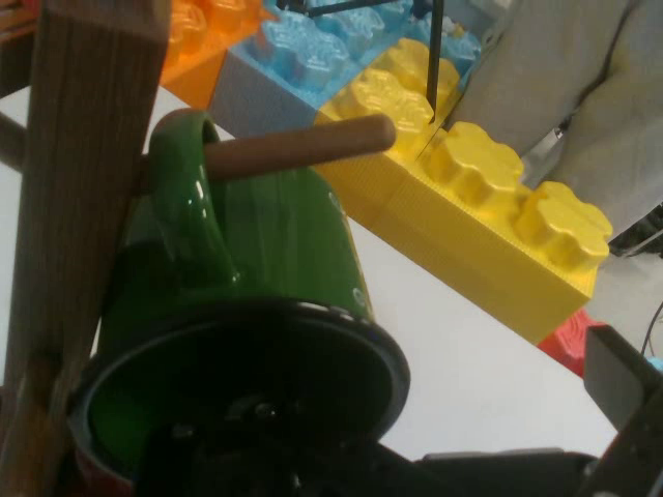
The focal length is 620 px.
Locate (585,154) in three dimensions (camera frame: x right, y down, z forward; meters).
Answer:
(0.371, -0.137, 0.924)

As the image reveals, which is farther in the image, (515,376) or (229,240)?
(515,376)

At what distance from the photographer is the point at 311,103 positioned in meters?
0.851

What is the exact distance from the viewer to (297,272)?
0.521ft

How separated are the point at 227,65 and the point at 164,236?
75.8 cm

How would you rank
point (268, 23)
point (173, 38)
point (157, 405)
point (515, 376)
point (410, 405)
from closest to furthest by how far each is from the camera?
1. point (157, 405)
2. point (410, 405)
3. point (515, 376)
4. point (173, 38)
5. point (268, 23)

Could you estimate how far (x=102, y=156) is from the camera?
0.129 metres

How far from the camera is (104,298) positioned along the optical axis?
171mm

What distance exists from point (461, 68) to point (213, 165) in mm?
984

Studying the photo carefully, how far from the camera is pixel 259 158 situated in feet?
0.487

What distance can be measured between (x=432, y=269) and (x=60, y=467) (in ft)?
2.316

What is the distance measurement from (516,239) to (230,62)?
454 millimetres

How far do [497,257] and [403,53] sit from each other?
358mm

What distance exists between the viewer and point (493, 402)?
511mm

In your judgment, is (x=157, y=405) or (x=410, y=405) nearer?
(x=157, y=405)

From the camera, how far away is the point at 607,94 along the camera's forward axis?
0.884 meters

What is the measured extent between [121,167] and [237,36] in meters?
0.793

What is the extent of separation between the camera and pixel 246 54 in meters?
0.855

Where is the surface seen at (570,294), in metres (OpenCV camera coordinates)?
(0.316, 0.062, 0.839)

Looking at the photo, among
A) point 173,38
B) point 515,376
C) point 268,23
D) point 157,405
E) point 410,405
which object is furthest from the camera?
point 268,23

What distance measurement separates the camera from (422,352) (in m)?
0.514

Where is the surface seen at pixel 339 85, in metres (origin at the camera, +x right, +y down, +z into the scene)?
(0.010, -0.233, 0.899)

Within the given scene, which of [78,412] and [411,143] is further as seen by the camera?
[411,143]
